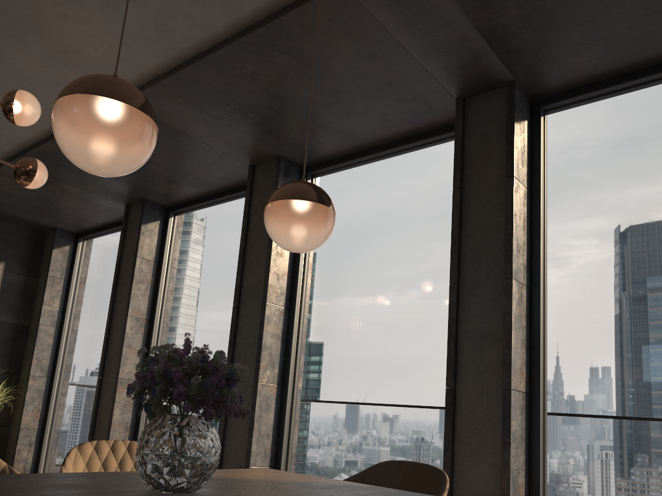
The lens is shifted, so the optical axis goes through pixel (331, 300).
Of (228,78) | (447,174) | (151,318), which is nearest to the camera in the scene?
(228,78)

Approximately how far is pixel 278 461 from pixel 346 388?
2.60ft

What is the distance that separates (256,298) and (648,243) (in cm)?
268

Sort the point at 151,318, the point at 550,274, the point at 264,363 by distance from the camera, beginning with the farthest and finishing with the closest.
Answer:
the point at 151,318 → the point at 264,363 → the point at 550,274

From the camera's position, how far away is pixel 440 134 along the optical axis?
3.92 metres

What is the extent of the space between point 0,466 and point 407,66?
2827 millimetres

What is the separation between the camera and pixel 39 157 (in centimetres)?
497

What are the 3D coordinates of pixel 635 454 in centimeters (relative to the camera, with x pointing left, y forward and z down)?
(-151, 282, 76)

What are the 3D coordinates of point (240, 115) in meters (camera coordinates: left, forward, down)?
(0.63, 4.00, -1.29)

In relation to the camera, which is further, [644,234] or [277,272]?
[277,272]

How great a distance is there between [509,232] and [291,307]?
190cm

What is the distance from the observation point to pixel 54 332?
6.86m

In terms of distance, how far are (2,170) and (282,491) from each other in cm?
503

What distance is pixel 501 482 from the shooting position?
291cm

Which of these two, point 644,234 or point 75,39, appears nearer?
point 644,234

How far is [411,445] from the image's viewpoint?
3619mm

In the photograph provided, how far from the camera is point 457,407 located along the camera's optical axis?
318 centimetres

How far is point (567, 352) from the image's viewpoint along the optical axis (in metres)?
3.13

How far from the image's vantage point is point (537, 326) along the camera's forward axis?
3.22 metres

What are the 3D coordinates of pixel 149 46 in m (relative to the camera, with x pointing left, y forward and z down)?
(1.07, 3.38, -1.51)

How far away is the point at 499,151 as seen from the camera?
335 cm

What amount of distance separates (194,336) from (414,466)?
336cm

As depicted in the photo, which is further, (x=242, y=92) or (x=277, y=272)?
(x=277, y=272)
